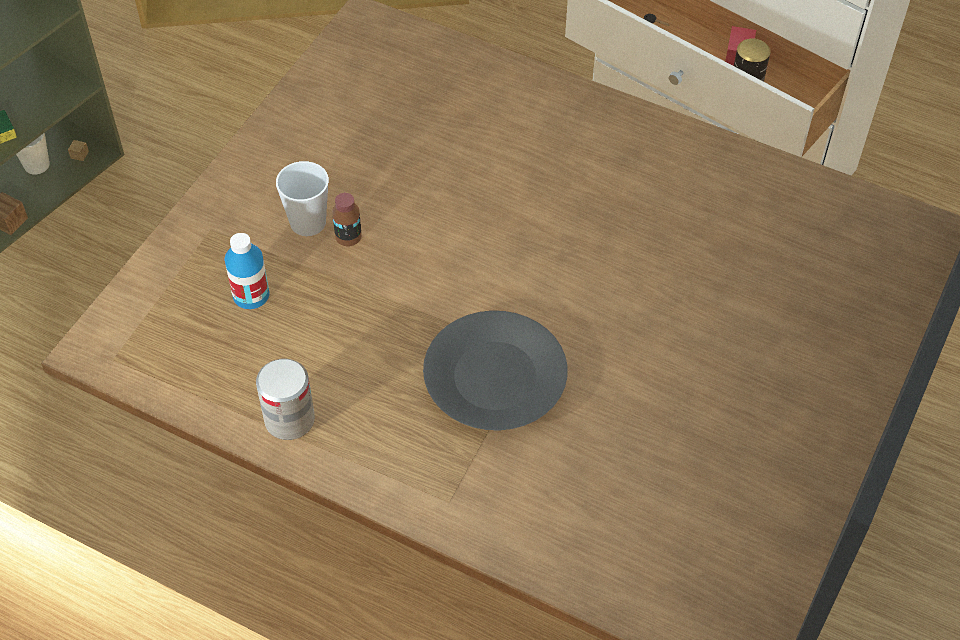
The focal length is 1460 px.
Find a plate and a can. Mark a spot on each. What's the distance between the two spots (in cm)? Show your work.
Plate: at (495, 370), depth ≈ 219.8 cm
Can: at (285, 399), depth ≈ 204.2 cm
Difference in the image plane ≈ 29.7 cm
Depth difference = 219.8 - 204.2 = 15.6 cm
Straight-line distance = √(difference in the image plane² + depth difference²) = √(29.7² + 15.6²) = 33.5 cm
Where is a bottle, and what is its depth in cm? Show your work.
Position in the image: (246, 273)
Opposite edges: (228, 274), (264, 267)
Size in the image = √((264 - 228)² + (274 - 267)²) = 37 px
True size ≈ 5.5 cm
Depth = focal length × true size / size in the image = 1460 × 5.5 / 37 = 217.0 cm
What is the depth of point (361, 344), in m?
2.230
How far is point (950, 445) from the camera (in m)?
2.874
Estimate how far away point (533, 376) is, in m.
2.192
